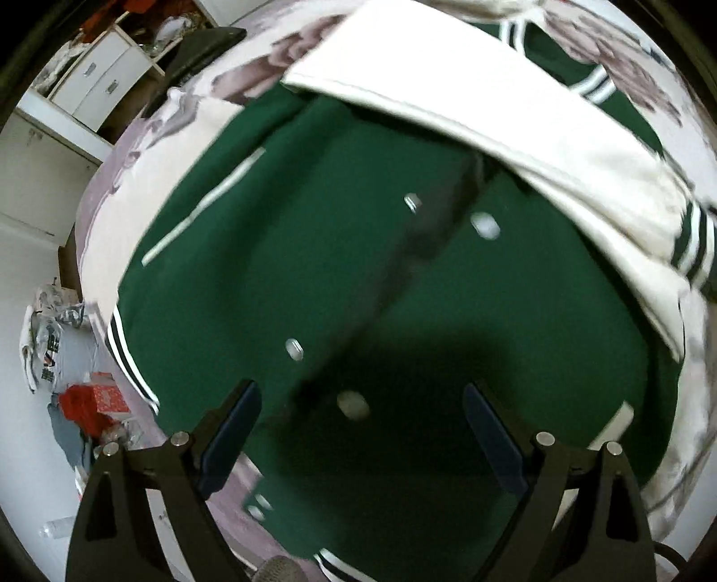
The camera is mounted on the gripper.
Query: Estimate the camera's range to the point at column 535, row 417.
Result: About 12.3 centimeters.
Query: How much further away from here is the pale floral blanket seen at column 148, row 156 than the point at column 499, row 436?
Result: 20.2 centimeters behind.
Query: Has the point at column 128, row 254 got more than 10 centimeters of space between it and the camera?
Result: yes
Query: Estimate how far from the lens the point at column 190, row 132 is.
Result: 25.7 centimeters, roughly.
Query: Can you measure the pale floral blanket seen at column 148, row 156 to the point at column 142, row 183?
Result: 6.0 centimeters or so.
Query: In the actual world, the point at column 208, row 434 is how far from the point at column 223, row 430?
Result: The distance is about 0.6 centimeters.
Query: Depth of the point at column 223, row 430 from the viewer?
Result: It's roughly 7.7 centimeters from the lens.
